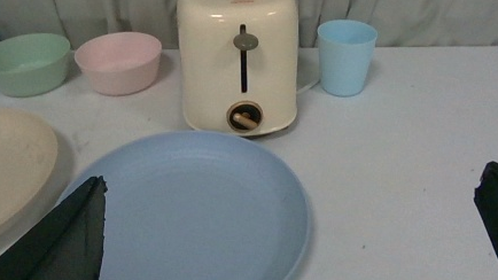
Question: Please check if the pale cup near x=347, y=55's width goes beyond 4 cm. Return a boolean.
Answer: True

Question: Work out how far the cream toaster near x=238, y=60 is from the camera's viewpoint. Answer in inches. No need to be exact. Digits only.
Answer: 19

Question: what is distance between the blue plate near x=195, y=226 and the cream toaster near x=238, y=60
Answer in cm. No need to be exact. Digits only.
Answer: 17

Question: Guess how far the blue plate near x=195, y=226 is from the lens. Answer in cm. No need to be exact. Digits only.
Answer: 42

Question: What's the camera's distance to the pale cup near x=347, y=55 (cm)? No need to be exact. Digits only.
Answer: 58

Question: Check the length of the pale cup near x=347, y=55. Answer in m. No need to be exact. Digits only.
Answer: 0.11

